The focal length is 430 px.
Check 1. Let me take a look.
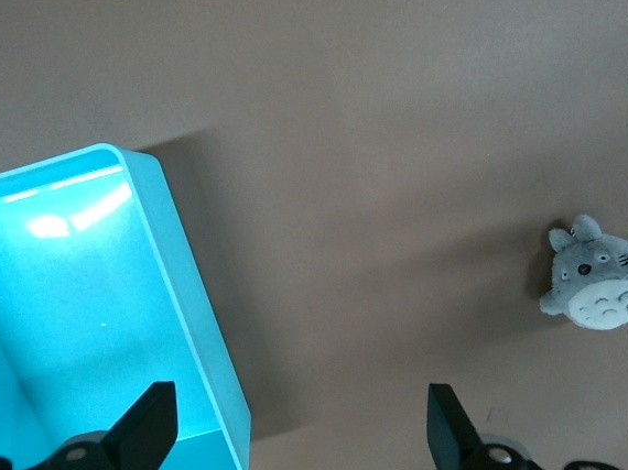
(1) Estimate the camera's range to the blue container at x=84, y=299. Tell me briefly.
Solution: Roughly 43.1 cm.
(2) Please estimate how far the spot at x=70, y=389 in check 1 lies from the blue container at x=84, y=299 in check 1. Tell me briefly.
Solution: Close to 10.5 cm.
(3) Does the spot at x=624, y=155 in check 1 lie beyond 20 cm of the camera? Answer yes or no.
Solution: yes
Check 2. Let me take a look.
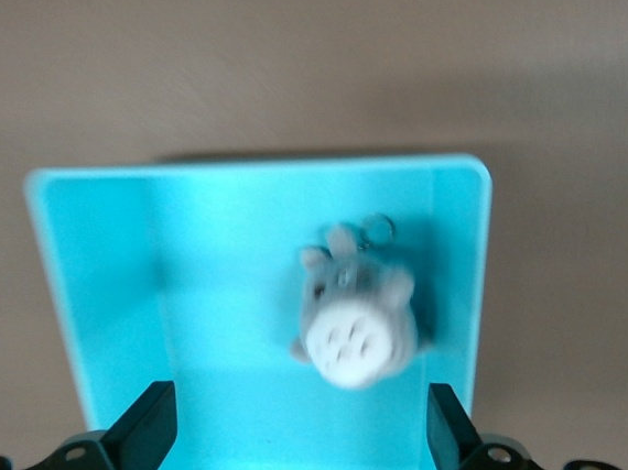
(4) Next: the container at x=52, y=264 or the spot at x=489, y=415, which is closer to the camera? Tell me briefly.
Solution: The container at x=52, y=264 is the nearer one.
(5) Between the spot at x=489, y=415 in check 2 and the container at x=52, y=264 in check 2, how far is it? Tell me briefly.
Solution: Straight line: 35.5 cm.
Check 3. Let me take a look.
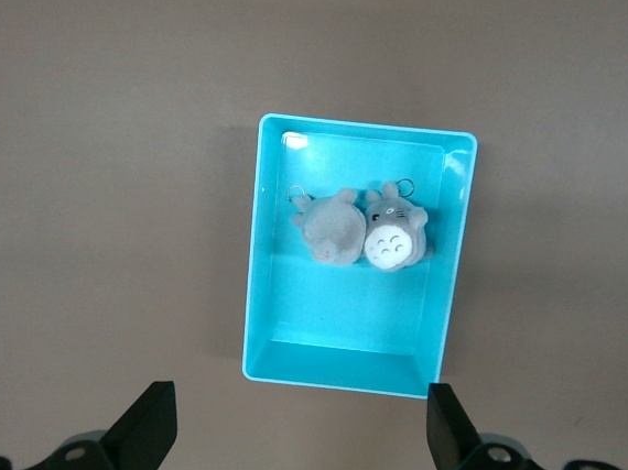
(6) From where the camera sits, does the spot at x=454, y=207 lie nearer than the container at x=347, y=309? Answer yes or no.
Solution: yes
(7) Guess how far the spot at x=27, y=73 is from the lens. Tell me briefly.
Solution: About 58.4 cm from the camera.
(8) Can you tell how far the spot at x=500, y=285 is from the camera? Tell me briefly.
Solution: About 59.0 cm from the camera.
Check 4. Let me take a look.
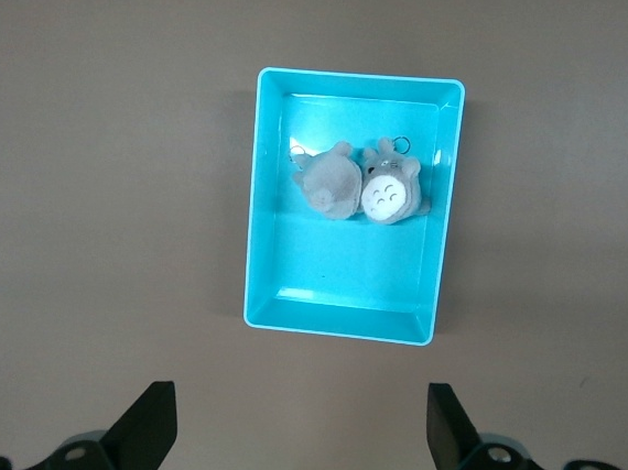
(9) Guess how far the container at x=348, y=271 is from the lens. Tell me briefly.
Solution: I'd say 62.9 cm.
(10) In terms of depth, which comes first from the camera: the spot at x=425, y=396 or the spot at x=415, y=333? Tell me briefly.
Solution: Should be the spot at x=415, y=333.
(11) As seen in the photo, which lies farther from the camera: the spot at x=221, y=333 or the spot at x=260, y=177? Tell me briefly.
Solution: The spot at x=221, y=333, by depth.
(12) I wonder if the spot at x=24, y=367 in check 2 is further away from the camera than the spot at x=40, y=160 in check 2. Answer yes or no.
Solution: yes
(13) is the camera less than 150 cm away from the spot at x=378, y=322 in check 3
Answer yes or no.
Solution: yes
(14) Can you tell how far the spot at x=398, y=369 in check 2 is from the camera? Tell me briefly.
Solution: About 28.3 cm from the camera.
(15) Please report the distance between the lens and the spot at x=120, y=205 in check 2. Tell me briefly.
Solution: Close to 30.2 cm.
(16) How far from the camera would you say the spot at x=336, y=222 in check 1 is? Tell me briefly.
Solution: That's 42.3 cm.
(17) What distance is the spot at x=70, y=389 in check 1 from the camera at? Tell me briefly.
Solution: 45.2 cm.
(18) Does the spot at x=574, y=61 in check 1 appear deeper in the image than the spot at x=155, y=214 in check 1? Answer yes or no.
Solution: yes
